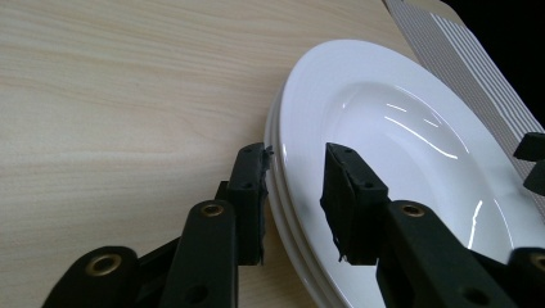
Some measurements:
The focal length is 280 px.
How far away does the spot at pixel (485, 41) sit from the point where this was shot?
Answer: Around 64.7 centimetres
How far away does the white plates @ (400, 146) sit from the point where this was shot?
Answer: Around 21.9 centimetres
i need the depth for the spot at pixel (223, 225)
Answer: Around 6.5 centimetres
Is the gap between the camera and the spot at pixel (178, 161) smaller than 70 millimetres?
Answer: Nope
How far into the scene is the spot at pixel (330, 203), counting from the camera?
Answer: Around 9.4 centimetres
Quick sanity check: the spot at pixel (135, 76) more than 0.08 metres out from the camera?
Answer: Yep
